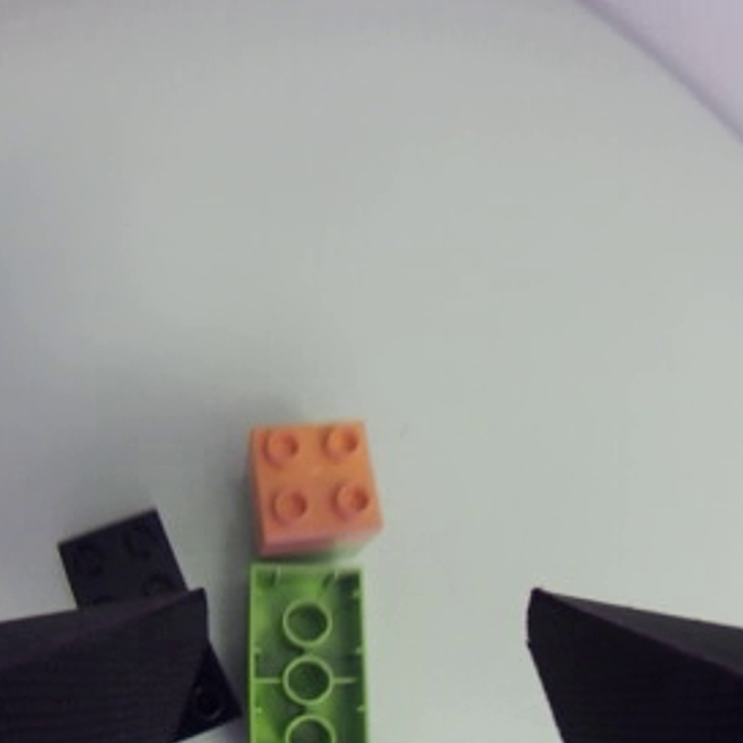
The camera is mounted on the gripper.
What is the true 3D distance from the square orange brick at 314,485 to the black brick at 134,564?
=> 5.5 cm
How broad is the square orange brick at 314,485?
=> 3.2 cm
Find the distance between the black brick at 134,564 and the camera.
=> 15.9 cm
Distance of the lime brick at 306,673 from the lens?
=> 15.8 cm
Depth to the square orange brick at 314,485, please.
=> 15.9 cm
